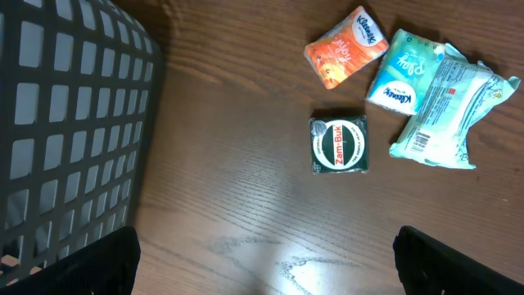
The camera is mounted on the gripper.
Someone who gets it right says the orange Kleenex pack at pixel x=354, y=44 is on which side of the gripper in the camera view, right or left? Right.
If the white-green wipes pack at pixel x=468, y=89 and the orange Kleenex pack at pixel x=354, y=44 were accidentally swapped, on which side of the orange Kleenex pack at pixel x=354, y=44 would the white-green wipes pack at pixel x=468, y=89 then be, left or right? Left.
If something struck the white-green wipes pack at pixel x=468, y=89 on its left as seen in the photo, would the white-green wipes pack at pixel x=468, y=89 move toward the edge or the middle of the frame? The edge.
